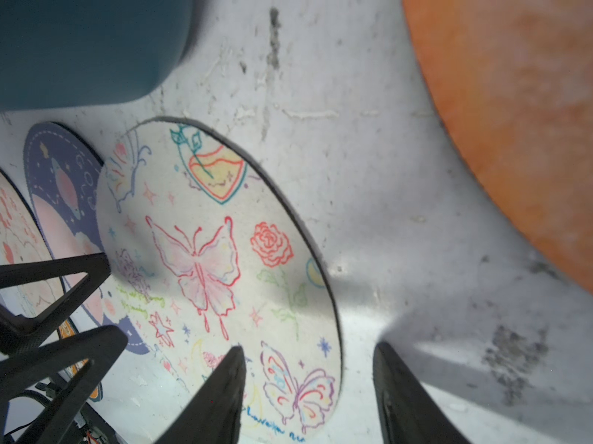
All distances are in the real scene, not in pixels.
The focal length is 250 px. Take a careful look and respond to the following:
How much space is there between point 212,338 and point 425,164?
0.147m

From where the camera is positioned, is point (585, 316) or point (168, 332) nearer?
point (585, 316)

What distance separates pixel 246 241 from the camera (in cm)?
11.4

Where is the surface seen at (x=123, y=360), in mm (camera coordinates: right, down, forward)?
(-169, 127, 255)

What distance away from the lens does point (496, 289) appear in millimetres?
70

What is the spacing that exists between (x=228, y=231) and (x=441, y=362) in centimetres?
9.8

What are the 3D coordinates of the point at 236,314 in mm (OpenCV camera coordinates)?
(-32, 46, 135)

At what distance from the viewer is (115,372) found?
280 mm

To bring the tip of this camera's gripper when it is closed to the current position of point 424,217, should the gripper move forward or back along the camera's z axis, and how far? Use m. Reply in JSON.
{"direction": "back", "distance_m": 0.022}

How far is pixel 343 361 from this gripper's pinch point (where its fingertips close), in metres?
0.020

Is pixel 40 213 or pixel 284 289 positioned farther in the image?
pixel 40 213

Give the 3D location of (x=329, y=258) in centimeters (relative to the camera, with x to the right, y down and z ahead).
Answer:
(1.3, 1.3, 9.5)

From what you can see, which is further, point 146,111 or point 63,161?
point 63,161

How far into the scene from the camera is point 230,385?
0.081m

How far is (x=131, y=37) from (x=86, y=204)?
0.155 meters

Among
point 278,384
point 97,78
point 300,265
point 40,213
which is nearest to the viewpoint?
point 97,78

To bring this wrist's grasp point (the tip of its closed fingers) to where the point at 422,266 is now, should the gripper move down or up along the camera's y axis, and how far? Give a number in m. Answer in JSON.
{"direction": "up", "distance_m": 0.036}

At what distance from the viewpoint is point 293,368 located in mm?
125

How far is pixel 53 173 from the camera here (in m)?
0.196

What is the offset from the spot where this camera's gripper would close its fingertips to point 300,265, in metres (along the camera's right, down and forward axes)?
(-0.003, -0.033, 0.007)

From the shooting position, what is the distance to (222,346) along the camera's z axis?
6.01 inches

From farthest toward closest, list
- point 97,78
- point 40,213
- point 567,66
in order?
point 40,213 > point 97,78 > point 567,66

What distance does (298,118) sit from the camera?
0.276 ft

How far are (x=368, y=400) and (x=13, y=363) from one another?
151 mm

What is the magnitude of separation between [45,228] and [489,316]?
13.51 inches

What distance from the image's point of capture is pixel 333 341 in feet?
0.349

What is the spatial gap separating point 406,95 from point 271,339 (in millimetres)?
115
